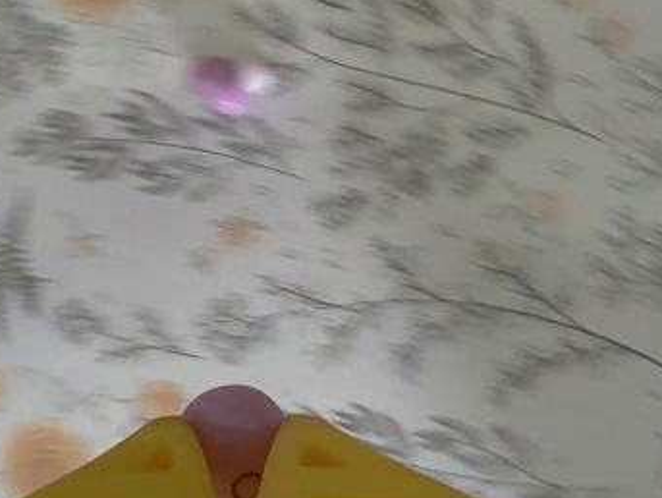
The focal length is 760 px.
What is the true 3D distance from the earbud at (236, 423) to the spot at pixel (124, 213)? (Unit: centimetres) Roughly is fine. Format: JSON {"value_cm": 19}
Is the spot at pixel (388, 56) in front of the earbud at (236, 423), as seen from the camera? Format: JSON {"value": false}
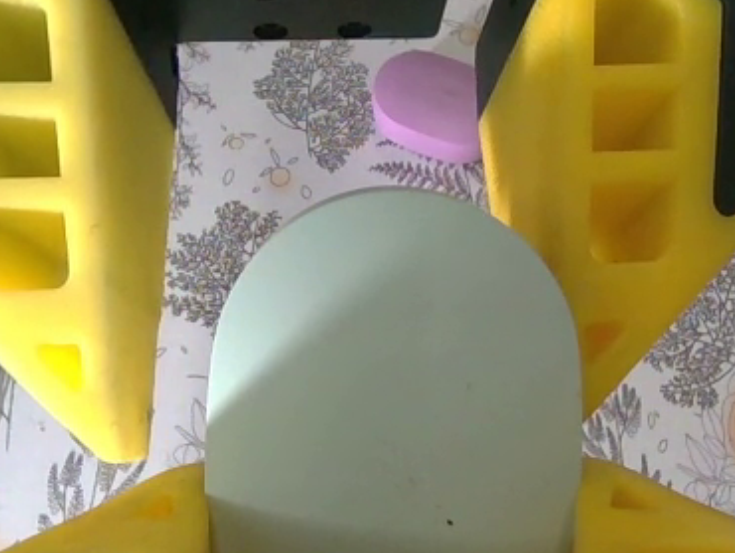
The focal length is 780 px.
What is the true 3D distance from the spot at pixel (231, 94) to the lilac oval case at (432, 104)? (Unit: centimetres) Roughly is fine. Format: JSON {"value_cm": 9}
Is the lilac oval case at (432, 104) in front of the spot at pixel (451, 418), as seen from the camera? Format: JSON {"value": false}
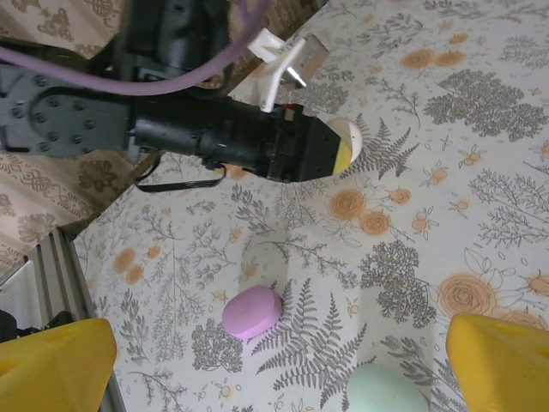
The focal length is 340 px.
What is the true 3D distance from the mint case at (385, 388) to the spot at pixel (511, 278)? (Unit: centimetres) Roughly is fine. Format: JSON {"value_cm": 13}
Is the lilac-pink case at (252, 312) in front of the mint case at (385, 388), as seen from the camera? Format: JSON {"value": false}
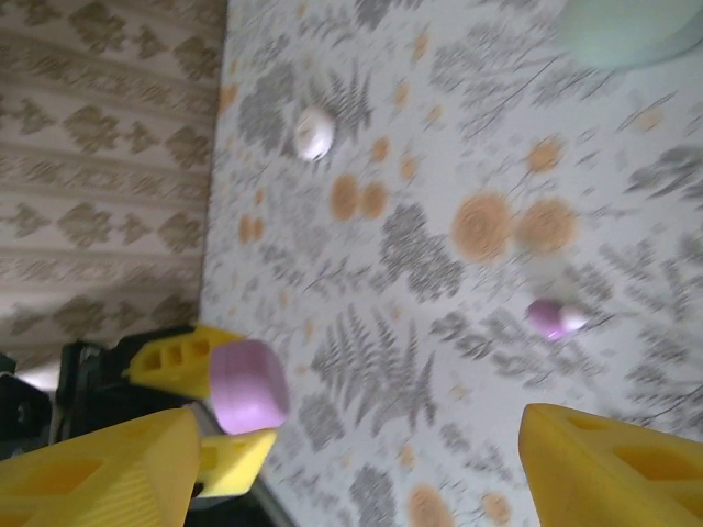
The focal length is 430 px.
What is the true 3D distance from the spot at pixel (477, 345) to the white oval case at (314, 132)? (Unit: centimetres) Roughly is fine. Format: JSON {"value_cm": 23}
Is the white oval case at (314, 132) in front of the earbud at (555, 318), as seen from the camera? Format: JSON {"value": false}
